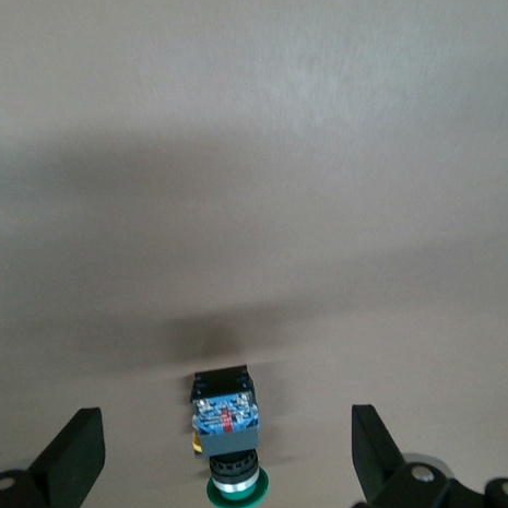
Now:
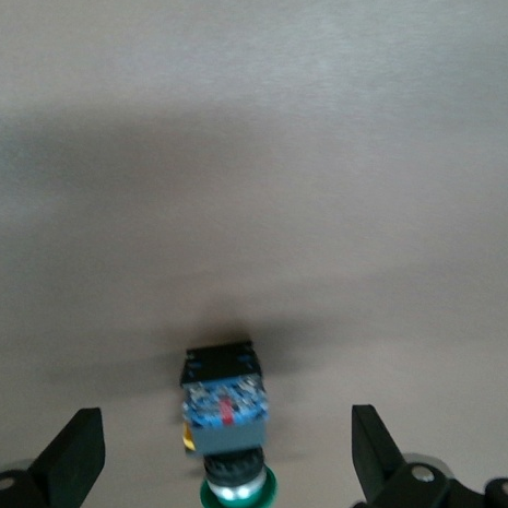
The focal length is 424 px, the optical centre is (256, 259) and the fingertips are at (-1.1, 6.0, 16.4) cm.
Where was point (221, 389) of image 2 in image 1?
[222, 403]
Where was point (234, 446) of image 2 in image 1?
[233, 449]
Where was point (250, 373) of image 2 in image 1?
[245, 390]
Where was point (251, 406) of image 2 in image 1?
[245, 416]
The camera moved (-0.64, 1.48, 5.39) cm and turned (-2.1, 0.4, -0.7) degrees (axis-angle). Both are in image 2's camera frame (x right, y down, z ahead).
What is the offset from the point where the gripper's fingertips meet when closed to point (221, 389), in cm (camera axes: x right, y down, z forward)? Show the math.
Same point in image 1: (222, 403)
Lens distortion: small
Corrected for the turn = (222, 403) rotated by (2.1, -0.4, 0.7) degrees = (218, 386)
Parallax in x = 218 - 221 = -3 px, too small to triangulate
Depth ≈ 17.6 cm
Right of the camera = (x - centre x) × depth / focal length = (221 - 256) × 17.6 / 424 = -1.5 cm
Down from the camera = (y - centre y) × depth / focal length = (389 - 259) × 17.6 / 424 = 5.4 cm
From the fingertips = (right, down, depth) - fingertips = (-1.5, 5.4, 17.6) - (-1.1, 6.0, 16.4) = (-0.4, -0.6, 1.2) cm
Would closing now pinch that exact spot? maybe
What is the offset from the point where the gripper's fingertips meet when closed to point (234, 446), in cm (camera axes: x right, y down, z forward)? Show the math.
Same point in image 1: (233, 449)
Lens distortion: small
Corrected for the turn = (233, 449) rotated by (2.1, -0.4, 0.7) degrees = (228, 430)
Parallax in y = 430 - 446 = -16 px
Pixels from centre = 430 - 259 = 171 px
Depth = (focal length × move down - pixels from centre × move ahead) / parallax = (424 × 1.48 - 171 × 5.39) / (-16) = (627.52 - 921.69) / (-16) = -294.17 / (-16) = 18.4 cm
Right of the camera = (x - centre x) × depth / focal length = (234 - 256) × 18.4 / 424 = -1.0 cm
Down from the camera = (y - centre y) × depth / focal length = (446 - 259) × 18.4 / 424 = 8.1 cm
From the fingertips = (right, down, depth) - fingertips = (-1.0, 8.1, 18.4) - (-1.1, 6.0, 16.4) = (0.1, 2.1, 2.0) cm
Would closing now pinch that exact spot? no
